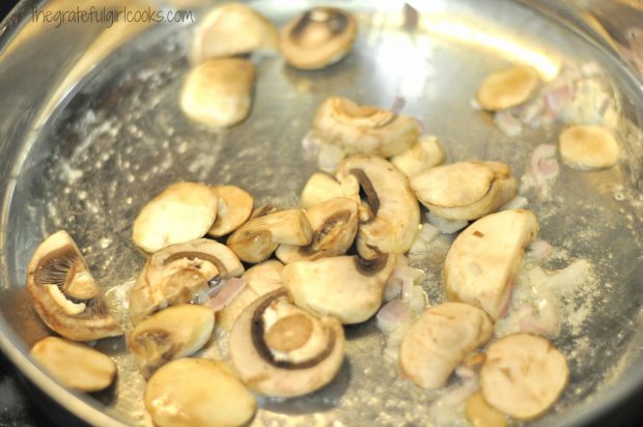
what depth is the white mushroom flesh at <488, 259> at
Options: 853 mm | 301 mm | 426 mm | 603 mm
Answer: 426 mm
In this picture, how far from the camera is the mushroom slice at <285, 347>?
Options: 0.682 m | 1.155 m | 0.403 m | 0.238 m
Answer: 0.403 m
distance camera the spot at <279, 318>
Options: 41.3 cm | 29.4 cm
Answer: 41.3 cm
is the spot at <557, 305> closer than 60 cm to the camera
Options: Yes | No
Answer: Yes
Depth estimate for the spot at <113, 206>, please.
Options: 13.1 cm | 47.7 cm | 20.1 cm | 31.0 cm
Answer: 47.7 cm
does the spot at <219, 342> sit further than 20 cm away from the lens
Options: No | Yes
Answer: Yes
